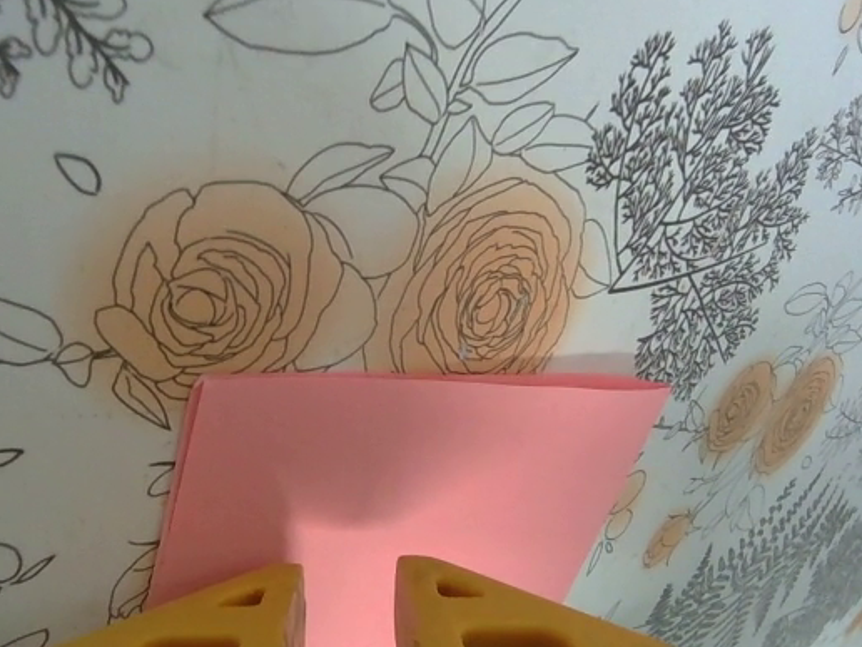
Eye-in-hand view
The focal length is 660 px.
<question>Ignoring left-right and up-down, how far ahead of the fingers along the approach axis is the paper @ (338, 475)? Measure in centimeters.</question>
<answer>0.6 cm</answer>
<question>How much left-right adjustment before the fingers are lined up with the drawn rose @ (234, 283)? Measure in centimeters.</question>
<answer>left 1.3 cm</answer>
